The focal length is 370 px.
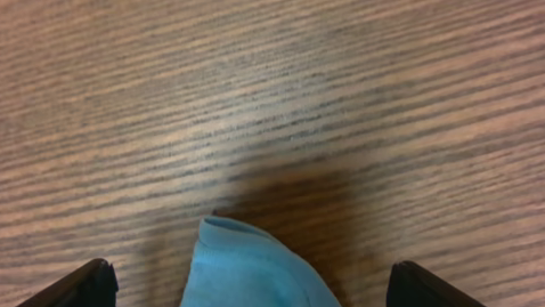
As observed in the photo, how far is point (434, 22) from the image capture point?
134 millimetres

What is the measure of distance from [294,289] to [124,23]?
0.11m

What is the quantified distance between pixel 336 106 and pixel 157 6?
7.6cm

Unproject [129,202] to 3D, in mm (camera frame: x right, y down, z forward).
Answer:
(-52, 18, 131)

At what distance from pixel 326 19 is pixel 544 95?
3.11 inches

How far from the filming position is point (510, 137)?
0.13 m

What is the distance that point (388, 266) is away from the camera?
0.421 feet

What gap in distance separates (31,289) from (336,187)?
0.12 meters

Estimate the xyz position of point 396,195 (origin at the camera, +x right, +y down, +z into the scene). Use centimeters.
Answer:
(4.2, 1.4, 13.0)

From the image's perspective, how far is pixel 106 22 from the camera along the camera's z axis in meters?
0.14

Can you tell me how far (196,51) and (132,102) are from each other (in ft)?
0.10

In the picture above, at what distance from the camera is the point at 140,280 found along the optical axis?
12.9 cm

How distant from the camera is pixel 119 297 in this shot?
129 mm

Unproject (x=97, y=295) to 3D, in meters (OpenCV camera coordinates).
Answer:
(-0.041, 0.033, 0.084)

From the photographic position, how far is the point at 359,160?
5.14 inches

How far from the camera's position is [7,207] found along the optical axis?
13.1 centimetres

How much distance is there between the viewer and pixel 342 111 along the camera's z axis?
0.13 m

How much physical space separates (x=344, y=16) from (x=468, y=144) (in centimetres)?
6.2
